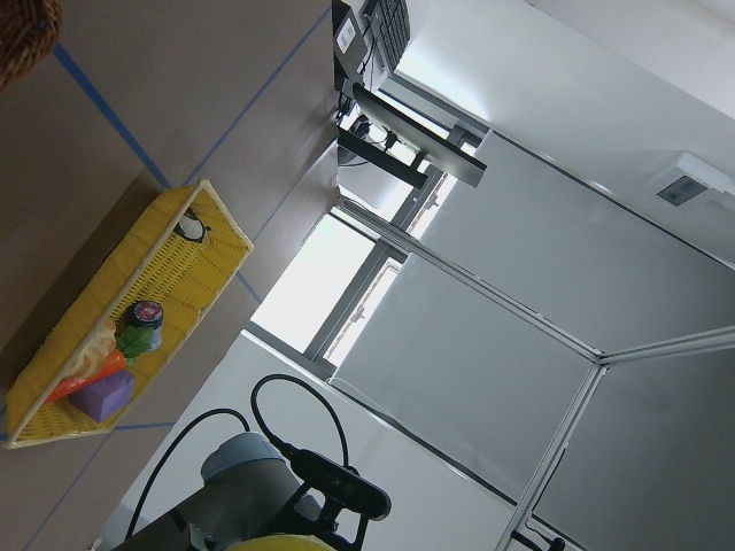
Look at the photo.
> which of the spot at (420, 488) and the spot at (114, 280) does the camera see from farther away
spot at (420, 488)
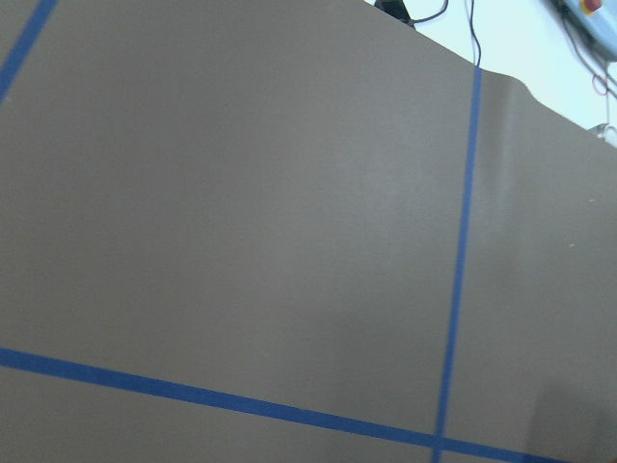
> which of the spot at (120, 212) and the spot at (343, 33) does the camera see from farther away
spot at (343, 33)
